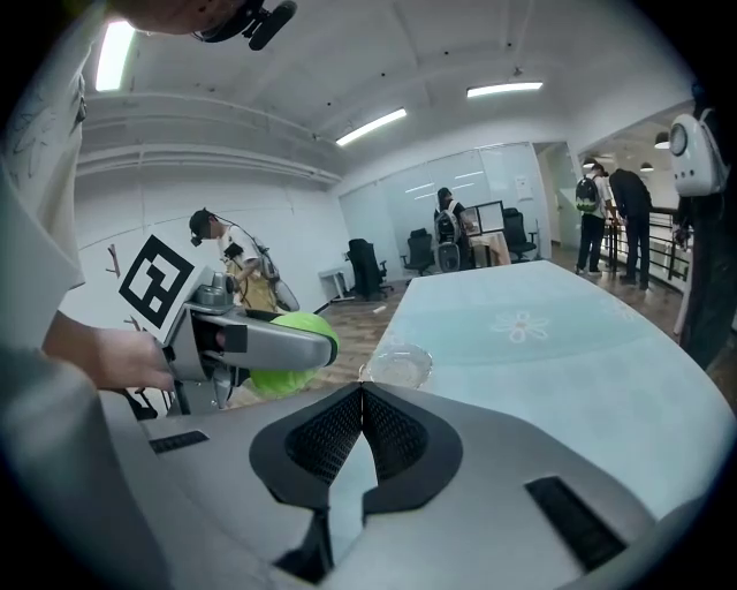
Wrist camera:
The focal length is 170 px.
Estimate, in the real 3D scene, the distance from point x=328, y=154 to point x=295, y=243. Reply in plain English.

As the crow flies, point x=328, y=154 to point x=295, y=243 is 220 centimetres.

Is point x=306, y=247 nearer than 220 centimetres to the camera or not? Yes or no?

no

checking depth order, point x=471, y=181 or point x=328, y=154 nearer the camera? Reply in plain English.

In the comparison between point x=471, y=181 and point x=328, y=154, the closer to the camera is point x=471, y=181.

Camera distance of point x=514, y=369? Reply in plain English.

The camera sees point x=514, y=369 at a depth of 26 centimetres.

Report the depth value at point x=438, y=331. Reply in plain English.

The z-distance from the camera to point x=438, y=331 is 47 centimetres.

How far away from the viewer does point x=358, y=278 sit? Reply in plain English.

The depth of point x=358, y=278 is 295 centimetres.

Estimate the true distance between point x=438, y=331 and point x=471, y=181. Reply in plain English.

A string stretched from point x=438, y=331 to point x=471, y=181 would measure 367 centimetres.

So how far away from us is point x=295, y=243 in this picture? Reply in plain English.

From where the picture was taken, point x=295, y=243 is about 295 centimetres away.

